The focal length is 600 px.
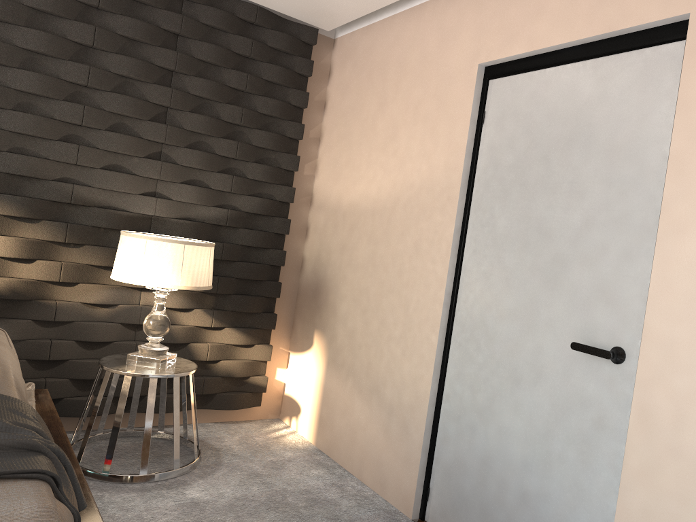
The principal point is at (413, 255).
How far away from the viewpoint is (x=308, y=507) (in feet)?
8.84

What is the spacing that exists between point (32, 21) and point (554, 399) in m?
2.93

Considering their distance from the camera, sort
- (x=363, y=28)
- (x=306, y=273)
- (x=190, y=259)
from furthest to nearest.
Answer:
(x=306, y=273)
(x=363, y=28)
(x=190, y=259)

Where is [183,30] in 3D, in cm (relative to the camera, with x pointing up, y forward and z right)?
(122, 324, -125)

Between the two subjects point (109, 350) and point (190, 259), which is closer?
point (190, 259)

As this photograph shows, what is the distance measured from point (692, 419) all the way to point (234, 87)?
2.90m

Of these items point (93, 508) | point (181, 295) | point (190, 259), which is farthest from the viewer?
point (181, 295)

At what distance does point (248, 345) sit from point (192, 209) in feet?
2.94

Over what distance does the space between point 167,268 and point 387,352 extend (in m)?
1.12

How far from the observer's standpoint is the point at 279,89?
364cm

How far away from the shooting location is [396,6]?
131 inches

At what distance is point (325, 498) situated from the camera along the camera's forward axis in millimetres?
2811

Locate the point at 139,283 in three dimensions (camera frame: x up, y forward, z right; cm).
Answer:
(-13, 271, -124)

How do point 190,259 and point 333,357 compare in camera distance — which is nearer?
point 190,259

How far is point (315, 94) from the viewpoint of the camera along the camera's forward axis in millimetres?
3849

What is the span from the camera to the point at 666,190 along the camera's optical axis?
190cm

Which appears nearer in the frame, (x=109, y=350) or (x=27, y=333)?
(x=27, y=333)

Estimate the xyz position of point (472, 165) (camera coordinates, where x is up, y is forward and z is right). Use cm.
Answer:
(41, 273, 27)

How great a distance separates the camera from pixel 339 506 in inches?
108

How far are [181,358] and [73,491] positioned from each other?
1663mm

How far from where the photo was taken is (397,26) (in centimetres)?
329

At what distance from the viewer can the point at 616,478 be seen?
1.99 meters

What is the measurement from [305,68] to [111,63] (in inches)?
43.1
